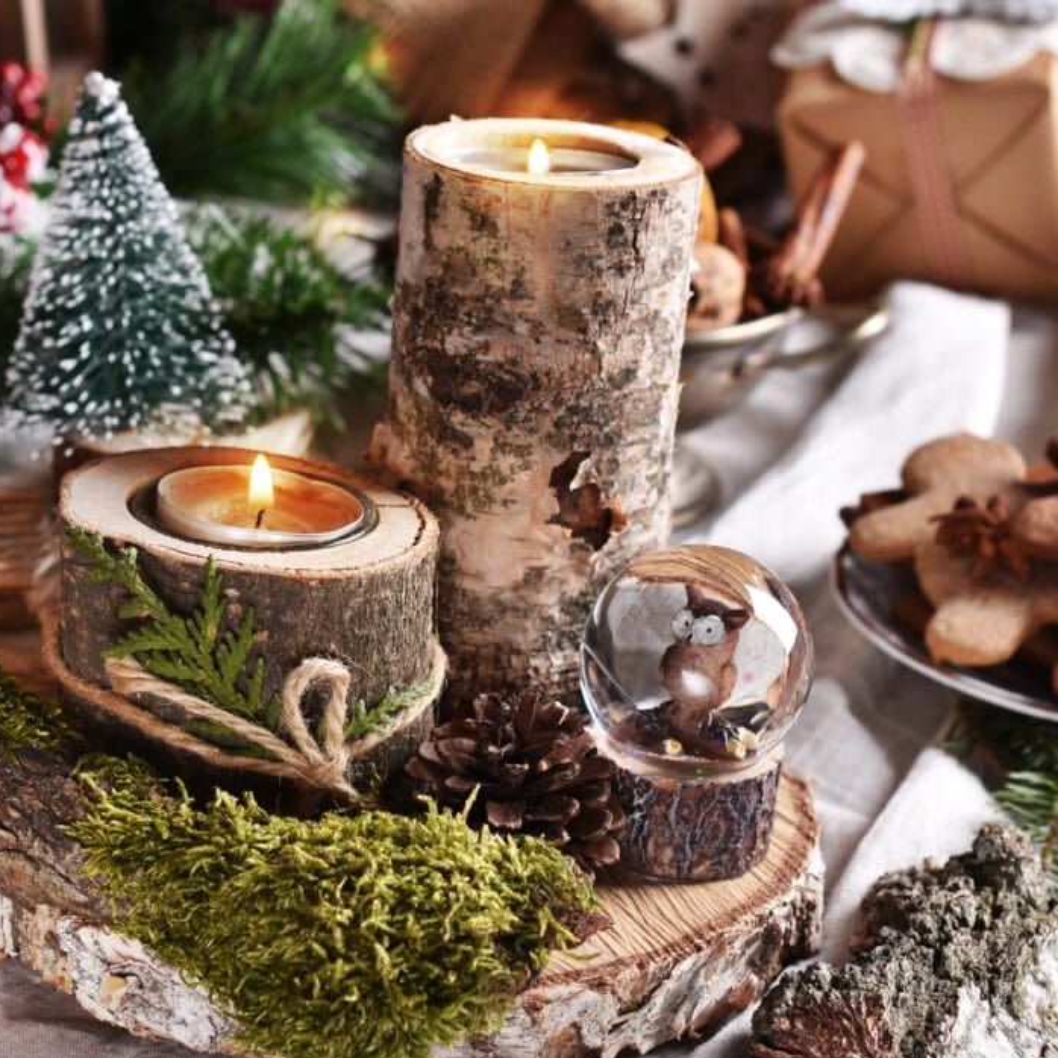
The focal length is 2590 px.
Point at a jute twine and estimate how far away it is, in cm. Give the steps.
Pixel: (284, 757)
Edges: (52, 673), (426, 710)
Size in pixels = √((426 − 52)² + (710 − 673)²) = 376 px
True size ≈ 6.7 cm
Distance from the camera = focal length × true size ÷ size in pixels = 2590 × 6.7 ÷ 376 = 46.2 cm
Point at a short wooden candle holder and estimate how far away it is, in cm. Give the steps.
Pixel: (297, 629)
Edges: (64, 579), (438, 681)
Size in pixels = √((438 − 64)² + (681 − 579)²) = 388 px
True size ≈ 7.0 cm
Distance from the camera = focal length × true size ÷ size in pixels = 2590 × 7.0 ÷ 388 = 46.7 cm
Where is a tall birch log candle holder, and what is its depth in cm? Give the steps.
Pixel: (537, 375)
Edges: (510, 691), (554, 125)
Size in pixels = √((554 − 510)² + (691 − 125)²) = 568 px
True size ≈ 10.7 cm
Distance from the camera = focal length × true size ÷ size in pixels = 2590 × 10.7 ÷ 568 = 48.8 cm
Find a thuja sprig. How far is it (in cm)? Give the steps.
Pixel: (211, 646)
Edges: (70, 540), (379, 732)
Size in pixels = √((379 − 70)² + (732 − 540)²) = 364 px
True size ≈ 6.4 cm
Distance from the camera = focal length × true size ÷ size in pixels = 2590 × 6.4 ÷ 364 = 45.5 cm
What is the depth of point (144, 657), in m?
0.462
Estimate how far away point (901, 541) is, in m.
0.578
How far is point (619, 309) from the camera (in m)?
0.478
